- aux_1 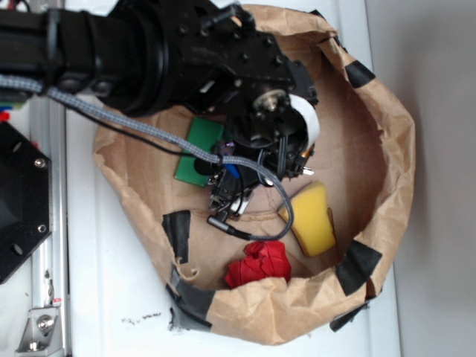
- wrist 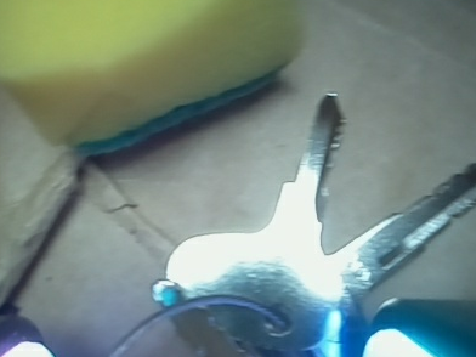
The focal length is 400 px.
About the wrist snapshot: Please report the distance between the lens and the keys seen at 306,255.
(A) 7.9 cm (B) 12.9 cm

A

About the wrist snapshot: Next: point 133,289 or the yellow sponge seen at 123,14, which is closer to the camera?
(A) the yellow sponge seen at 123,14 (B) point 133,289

A

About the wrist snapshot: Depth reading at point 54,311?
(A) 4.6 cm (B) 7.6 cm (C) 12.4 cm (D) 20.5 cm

B

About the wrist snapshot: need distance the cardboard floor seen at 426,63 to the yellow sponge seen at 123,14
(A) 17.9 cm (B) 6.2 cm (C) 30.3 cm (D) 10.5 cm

B

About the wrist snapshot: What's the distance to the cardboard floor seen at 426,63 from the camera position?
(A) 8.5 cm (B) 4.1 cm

A

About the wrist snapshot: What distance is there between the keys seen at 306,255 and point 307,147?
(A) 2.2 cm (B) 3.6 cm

A

